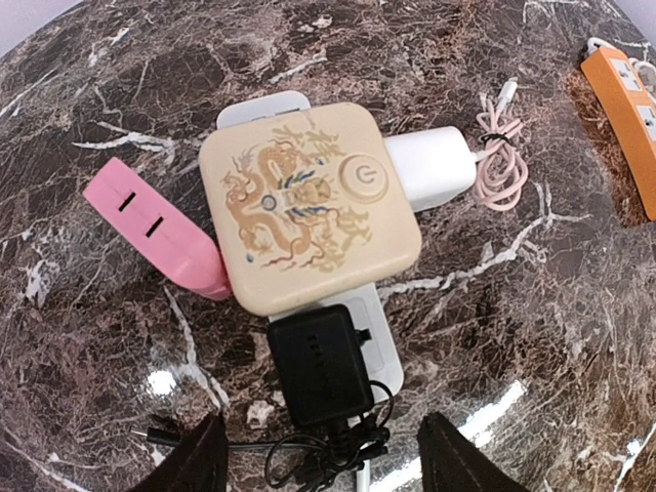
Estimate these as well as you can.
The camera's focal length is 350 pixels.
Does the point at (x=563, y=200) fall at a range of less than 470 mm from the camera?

Yes

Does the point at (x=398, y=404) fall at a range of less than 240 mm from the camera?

Yes

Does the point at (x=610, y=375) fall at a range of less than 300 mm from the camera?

Yes

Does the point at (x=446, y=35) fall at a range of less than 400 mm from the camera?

Yes

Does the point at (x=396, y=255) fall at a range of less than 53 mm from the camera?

No

